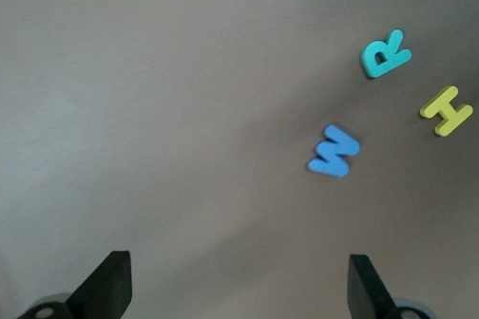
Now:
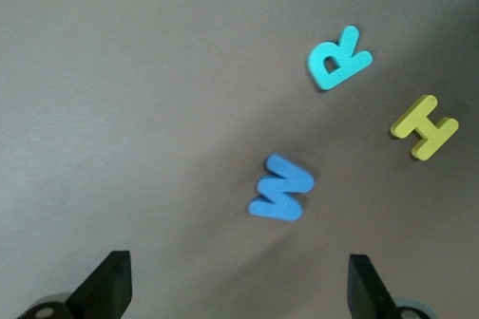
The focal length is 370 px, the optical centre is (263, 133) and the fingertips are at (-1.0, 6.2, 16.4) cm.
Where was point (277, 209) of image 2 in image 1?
[330, 167]
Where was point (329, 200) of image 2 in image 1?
[370, 163]
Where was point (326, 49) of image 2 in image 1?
[377, 46]
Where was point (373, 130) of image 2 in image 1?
[406, 110]
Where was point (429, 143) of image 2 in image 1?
[448, 123]
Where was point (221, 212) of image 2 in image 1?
[286, 167]
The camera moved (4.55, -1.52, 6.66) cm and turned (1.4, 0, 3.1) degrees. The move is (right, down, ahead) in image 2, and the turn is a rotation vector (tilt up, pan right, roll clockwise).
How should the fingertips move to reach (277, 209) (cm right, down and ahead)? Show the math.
Match in image 1: (330, 167)
Lens distortion: small
Without the rotation = (330, 167) rotated by (-1.4, 0, -3.1) degrees = (332, 172)
Parallax in x = 332 − 277 = 55 px
Pixels from centre = 332 − 263 = 69 px
Depth = (focal length × move right − pixels from centre × move ahead) / parallax = (370 × 4.55 − 69 × 6.66) / 55 = (1683.5 − 459.54) / 55 = 1223.96 / 55 = 22.3 cm
Right of the camera = (x − centre x) × depth / focal length = (277 − 263) × 22.3 / 370 = 0.8 cm
Down from the camera = (y − centre y) × depth / focal length = (209 − 133) × 22.3 / 370 = 4.6 cm
Offset = (right, down, depth) − fingertips = (0.8, 4.6, 22.3) − (-1.0, 6.2, 16.4) = (1.8, -1.6, 5.9) cm
Between the fingers? no
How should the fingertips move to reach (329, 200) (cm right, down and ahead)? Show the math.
Match in image 1: (370, 163)
Lens distortion: small
Without the rotation = (370, 163) rotated by (-1.4, 0, -3.1) degrees = (372, 166)
Parallax in x = 372 − 329 = 43 px
Pixels from centre = 372 − 263 = 109 px
Depth = (focal length × move right − pixels from centre × move ahead) / parallax = (370 × 4.55 − 109 × 6.66) / 43 = (1683.5 − 725.94) / 43 = 957.56 / 43 = 22.3 cm
Right of the camera = (x − centre x) × depth / focal length = (329 − 263) × 22.3 / 370 = 4.0 cm
Down from the camera = (y − centre y) × depth / focal length = (200 − 133) × 22.3 / 370 = 4.0 cm
Offset = (right, down, depth) − fingertips = (4.0, 4.0, 22.3) − (-1.0, 6.2, 16.4) = (5.0, -2.2, 5.9) cm
Between the fingers? no
